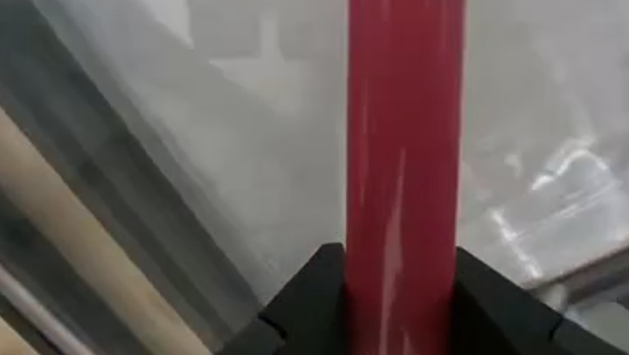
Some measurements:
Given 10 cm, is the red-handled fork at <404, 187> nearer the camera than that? Yes
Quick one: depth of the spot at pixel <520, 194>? 22.6 cm
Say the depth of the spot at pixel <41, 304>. 23.1 cm
